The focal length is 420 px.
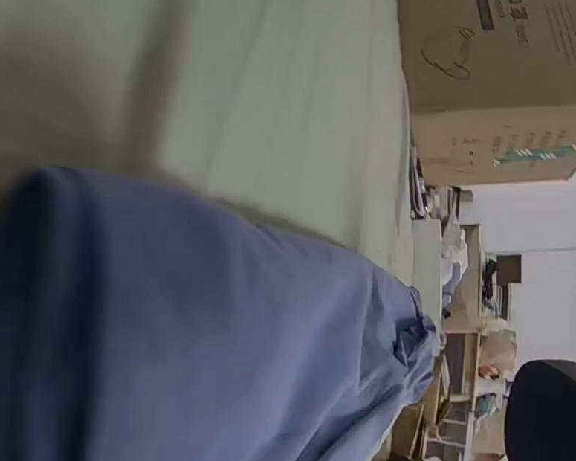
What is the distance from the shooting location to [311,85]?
24.0cm

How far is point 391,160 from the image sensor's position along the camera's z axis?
56.1 cm

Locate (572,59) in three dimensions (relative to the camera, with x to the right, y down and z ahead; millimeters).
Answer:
(618, -339, 720)

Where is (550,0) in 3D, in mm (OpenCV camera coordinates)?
(621, -506, 754)

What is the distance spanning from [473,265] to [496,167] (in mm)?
869

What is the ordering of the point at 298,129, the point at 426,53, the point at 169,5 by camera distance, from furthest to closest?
the point at 426,53, the point at 298,129, the point at 169,5

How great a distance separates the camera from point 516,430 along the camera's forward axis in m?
0.08

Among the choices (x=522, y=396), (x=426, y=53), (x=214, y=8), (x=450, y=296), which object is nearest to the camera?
(x=522, y=396)

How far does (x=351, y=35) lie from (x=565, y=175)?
1080 mm

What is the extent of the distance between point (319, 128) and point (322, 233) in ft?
0.21

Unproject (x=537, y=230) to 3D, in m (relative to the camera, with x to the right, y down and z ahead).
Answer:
(1.811, 0.060, 2.745)

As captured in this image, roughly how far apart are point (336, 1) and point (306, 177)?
0.549ft

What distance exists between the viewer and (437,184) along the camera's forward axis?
4.152 ft

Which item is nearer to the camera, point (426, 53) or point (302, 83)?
point (302, 83)

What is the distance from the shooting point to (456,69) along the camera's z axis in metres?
0.82

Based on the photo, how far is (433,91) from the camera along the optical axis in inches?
32.58

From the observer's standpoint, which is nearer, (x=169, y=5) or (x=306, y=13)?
(x=169, y=5)

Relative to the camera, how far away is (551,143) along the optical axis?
892 millimetres

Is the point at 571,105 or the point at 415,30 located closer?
the point at 571,105

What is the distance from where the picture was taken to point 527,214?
109.70 inches

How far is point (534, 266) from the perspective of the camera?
2695 mm

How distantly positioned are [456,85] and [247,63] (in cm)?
78.3

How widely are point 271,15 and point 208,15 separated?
62mm
